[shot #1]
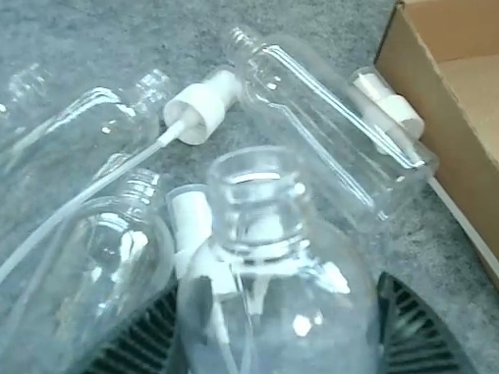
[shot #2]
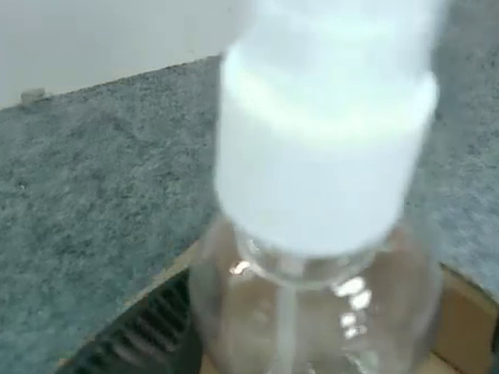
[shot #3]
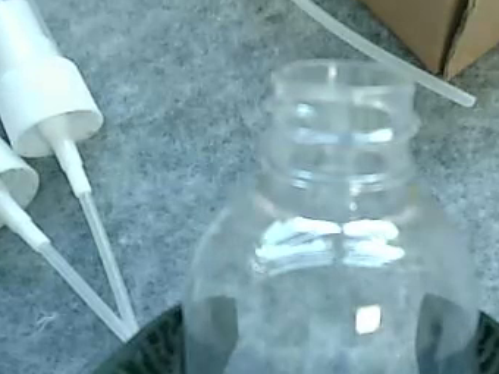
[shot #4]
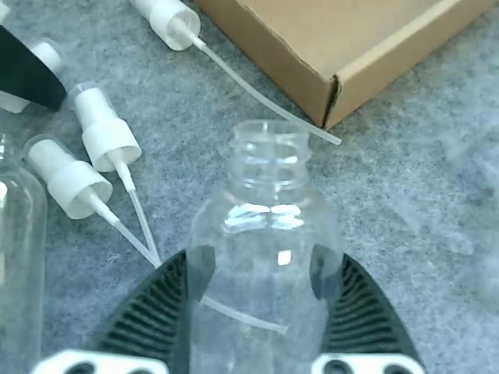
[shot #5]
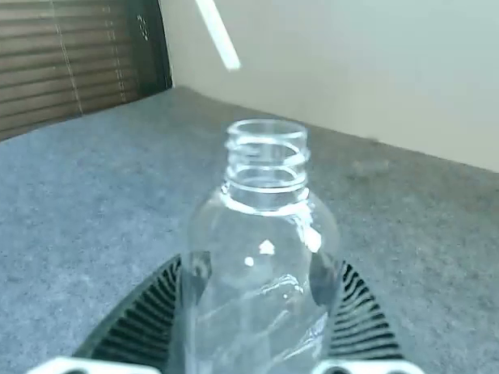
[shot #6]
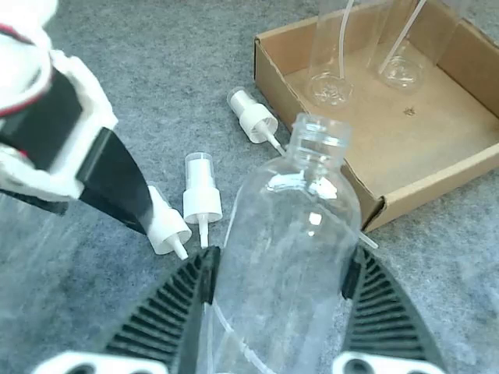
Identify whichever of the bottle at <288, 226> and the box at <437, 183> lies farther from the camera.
The box.

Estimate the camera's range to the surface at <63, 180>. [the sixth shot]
120 millimetres.

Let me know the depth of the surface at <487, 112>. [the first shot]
220 millimetres.

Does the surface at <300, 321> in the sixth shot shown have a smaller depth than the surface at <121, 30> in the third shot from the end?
Yes.

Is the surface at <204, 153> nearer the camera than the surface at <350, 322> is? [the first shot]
No.

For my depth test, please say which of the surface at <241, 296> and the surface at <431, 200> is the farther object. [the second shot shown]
The surface at <431, 200>.

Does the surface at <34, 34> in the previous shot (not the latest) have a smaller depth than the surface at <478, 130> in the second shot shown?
No.

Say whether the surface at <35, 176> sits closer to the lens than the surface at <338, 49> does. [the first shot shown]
Yes.

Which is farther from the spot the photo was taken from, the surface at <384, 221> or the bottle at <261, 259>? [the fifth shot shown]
The surface at <384, 221>.

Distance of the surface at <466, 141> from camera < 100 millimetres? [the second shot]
No.

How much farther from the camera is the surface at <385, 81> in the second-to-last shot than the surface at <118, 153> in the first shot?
270 millimetres.

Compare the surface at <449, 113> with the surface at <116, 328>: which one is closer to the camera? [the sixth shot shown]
The surface at <116, 328>.

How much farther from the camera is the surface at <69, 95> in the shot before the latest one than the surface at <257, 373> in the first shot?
604 millimetres.

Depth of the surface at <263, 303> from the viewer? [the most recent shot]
137 millimetres.

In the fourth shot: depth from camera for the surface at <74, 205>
160 millimetres.

